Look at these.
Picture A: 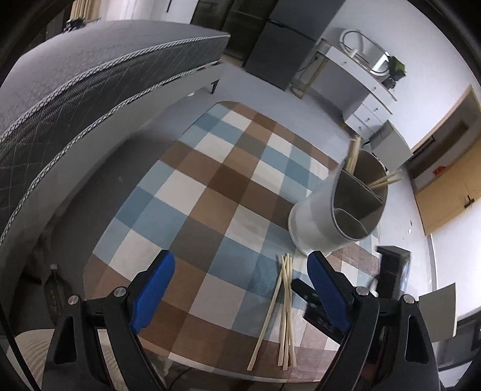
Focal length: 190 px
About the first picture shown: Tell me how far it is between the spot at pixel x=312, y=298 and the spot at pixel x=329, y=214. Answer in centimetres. ~11.3 centimeters
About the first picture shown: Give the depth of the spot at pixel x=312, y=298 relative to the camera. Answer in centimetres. I'd say 19.1 centimeters.
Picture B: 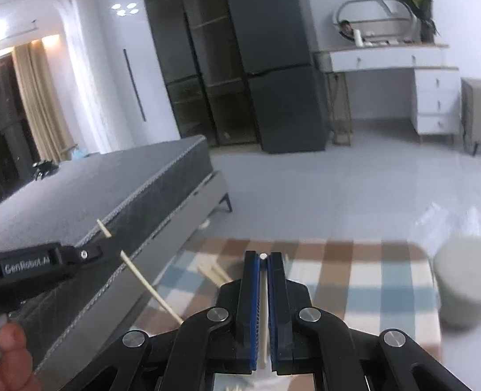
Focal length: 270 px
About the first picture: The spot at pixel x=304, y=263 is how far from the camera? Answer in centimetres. Depth: 31.1 centimeters.
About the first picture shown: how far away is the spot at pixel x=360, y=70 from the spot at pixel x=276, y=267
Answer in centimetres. It comes to 190.7 centimeters.
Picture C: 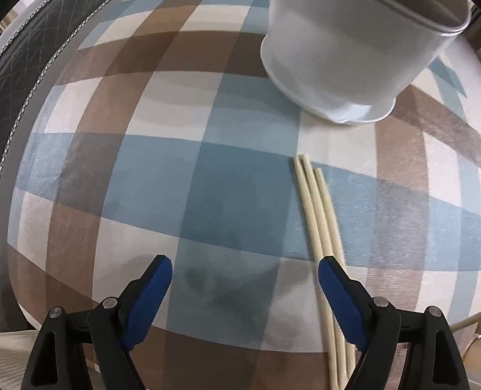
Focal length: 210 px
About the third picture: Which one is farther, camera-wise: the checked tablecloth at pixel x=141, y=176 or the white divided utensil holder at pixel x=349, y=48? The checked tablecloth, it's more distant.
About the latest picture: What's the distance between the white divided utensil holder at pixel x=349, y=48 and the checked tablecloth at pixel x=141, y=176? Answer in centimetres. Around 14.5 centimeters, point to point.
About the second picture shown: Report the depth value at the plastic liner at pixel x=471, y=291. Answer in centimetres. The plastic liner at pixel x=471, y=291 sits about 48.1 centimeters away.
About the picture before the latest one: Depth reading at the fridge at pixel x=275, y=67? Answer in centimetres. That's 171.7 centimeters.
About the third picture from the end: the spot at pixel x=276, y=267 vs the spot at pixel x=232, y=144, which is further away The spot at pixel x=232, y=144 sits farther back.
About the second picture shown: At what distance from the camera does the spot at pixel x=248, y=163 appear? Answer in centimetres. Looks like 207.5 centimeters.
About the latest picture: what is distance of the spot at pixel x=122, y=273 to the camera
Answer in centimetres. 12.2 centimeters or so.
